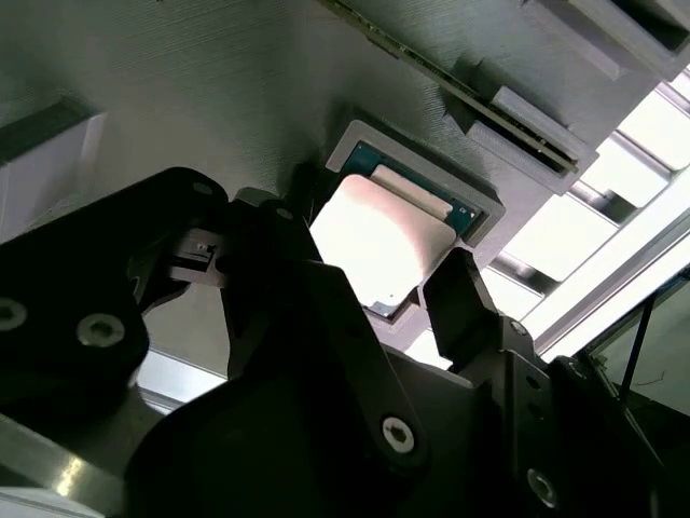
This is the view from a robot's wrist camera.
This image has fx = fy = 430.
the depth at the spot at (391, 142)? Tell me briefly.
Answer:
Its depth is about 4.9 in.
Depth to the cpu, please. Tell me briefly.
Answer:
Looks like 5.6 in.
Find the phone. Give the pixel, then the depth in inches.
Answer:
I don't see a phone.
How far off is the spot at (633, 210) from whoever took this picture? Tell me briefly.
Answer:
Looks like 6.2 in.
